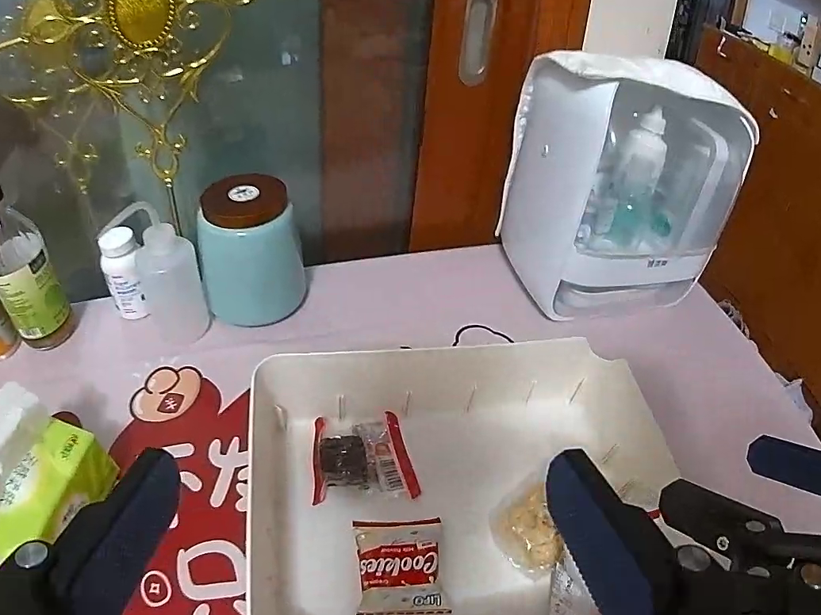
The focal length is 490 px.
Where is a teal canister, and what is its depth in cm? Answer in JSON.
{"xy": [248, 244], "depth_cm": 45.1}
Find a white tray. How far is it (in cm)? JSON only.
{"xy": [486, 415], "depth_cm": 44.8}
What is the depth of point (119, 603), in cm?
7.3
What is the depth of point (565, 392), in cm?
45.2
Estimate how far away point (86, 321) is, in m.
0.52
